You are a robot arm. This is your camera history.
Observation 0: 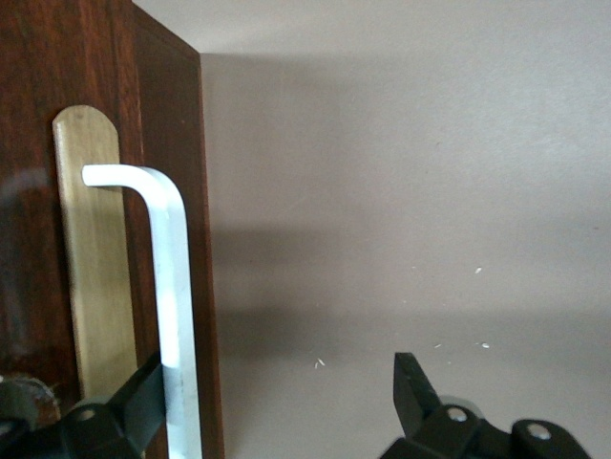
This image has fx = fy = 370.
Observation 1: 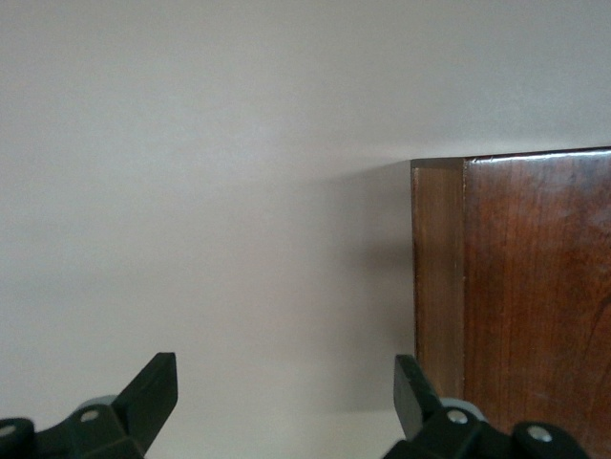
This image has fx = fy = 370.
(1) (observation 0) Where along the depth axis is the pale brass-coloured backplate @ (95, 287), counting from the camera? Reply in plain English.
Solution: Maybe 0.143m.
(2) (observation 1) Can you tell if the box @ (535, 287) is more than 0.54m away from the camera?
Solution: No
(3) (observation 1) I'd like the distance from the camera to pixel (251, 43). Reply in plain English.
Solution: Roughly 0.521m.
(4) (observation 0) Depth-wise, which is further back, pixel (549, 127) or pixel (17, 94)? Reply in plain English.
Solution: It would be pixel (549, 127).
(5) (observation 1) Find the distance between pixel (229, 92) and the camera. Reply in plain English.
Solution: 0.534m or so.
